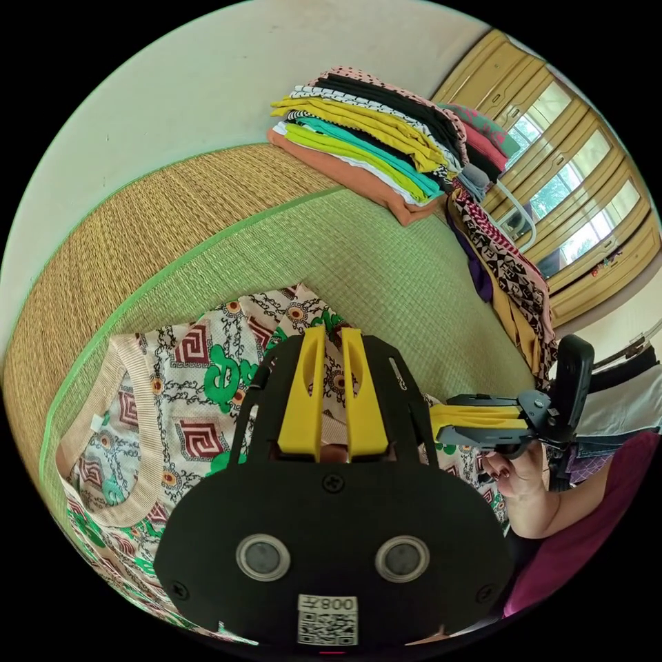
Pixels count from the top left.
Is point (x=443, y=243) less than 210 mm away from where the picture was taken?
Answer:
no
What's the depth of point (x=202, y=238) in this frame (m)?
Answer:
0.245 m
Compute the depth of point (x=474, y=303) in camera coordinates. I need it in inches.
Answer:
17.6 in
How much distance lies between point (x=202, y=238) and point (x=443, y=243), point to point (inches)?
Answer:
24.3 in
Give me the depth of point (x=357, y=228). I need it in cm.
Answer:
37.2 cm
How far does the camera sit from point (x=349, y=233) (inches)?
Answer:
14.1 in
